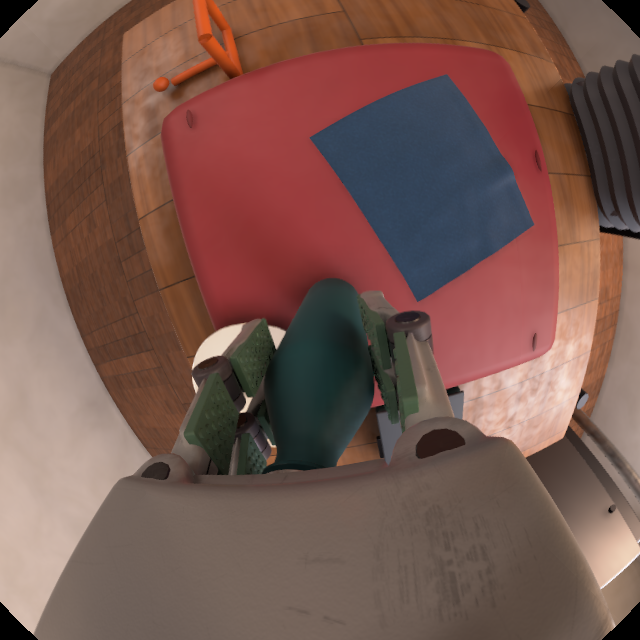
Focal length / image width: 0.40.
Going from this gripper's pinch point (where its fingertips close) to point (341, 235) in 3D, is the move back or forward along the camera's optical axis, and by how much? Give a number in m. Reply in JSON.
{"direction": "forward", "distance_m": 0.110}

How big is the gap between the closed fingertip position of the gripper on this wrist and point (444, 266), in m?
0.186

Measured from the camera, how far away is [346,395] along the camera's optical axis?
98 mm

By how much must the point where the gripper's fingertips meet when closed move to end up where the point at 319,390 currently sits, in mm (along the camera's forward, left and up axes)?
(-32, 1, -6)

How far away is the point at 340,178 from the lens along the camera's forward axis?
0.712ft

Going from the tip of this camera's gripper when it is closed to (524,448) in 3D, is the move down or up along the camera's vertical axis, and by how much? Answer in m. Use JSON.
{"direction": "down", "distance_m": 0.292}

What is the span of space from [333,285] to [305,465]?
166 millimetres

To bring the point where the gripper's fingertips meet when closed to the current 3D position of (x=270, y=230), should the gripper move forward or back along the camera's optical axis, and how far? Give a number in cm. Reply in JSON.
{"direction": "forward", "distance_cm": 11.2}

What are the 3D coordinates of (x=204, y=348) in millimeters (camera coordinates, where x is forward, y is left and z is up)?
(270, 131, -32)

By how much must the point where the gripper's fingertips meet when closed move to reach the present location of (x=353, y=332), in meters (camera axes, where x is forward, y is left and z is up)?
(0.009, -0.017, 0.015)

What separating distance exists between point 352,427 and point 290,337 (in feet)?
0.180

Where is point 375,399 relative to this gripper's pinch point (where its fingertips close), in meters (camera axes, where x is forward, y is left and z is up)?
(0.174, -0.068, -0.077)

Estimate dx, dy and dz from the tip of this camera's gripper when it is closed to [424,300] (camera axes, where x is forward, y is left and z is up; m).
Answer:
(0.126, -0.109, 0.042)

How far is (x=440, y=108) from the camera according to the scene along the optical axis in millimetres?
180

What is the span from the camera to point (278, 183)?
8.78 inches

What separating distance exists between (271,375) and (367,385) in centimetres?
4.3

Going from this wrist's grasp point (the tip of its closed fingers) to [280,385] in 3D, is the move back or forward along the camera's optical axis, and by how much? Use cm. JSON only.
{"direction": "back", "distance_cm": 2.5}

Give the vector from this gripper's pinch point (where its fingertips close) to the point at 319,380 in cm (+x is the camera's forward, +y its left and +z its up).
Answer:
(-2.9, 0.1, -0.2)

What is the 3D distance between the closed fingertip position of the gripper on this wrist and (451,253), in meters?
0.193

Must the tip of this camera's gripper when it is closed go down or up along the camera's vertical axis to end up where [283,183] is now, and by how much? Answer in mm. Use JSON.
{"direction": "up", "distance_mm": 153}
